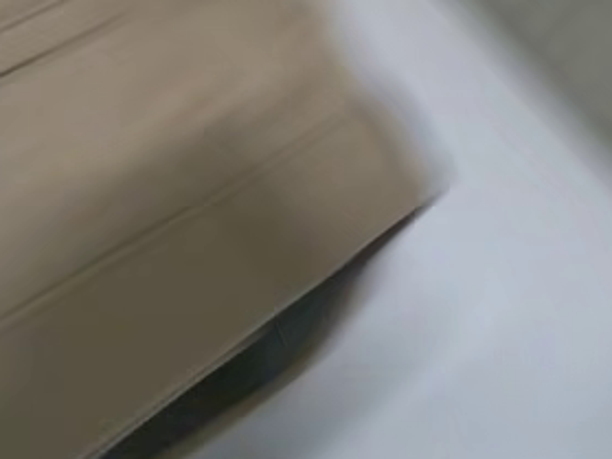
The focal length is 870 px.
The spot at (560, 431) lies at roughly 47 cm from the camera.
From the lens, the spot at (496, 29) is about 65 cm away.
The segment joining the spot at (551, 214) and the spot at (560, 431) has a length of 17 cm.
